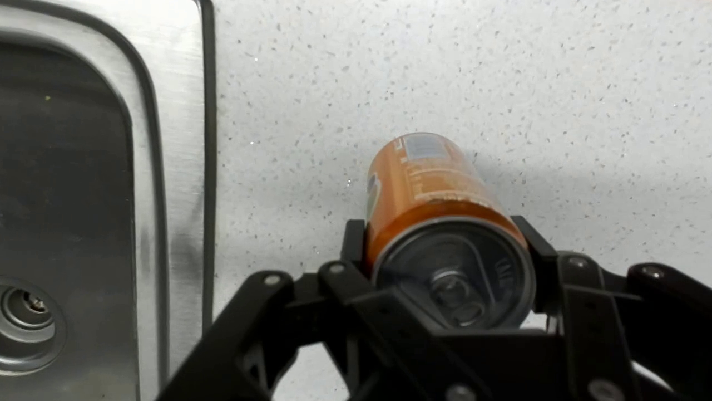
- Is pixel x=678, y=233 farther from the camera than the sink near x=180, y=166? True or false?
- True.
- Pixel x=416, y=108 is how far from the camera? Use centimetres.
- 25.7 cm.
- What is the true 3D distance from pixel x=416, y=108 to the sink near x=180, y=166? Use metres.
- 0.149 m.
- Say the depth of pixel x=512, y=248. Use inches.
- 5.2 in.
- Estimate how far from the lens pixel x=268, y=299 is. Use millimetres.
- 108 mm.
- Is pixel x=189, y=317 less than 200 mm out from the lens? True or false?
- False.
